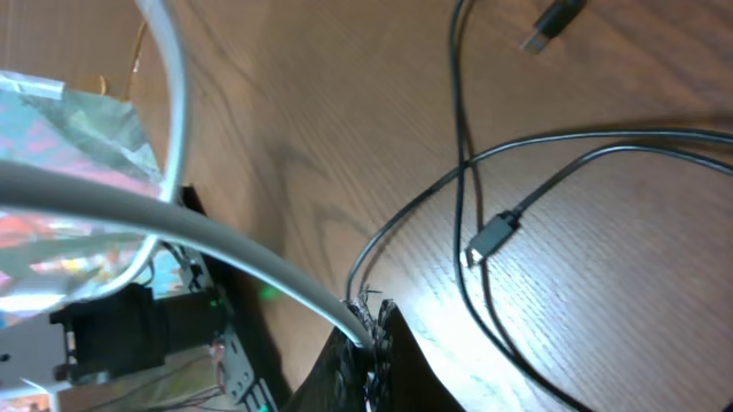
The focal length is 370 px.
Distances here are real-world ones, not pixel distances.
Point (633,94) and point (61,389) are forty-six centimetres apart.
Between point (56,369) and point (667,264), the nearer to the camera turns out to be point (667,264).
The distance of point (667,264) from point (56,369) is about forty-four centimetres.
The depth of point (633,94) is nineteen centimetres.
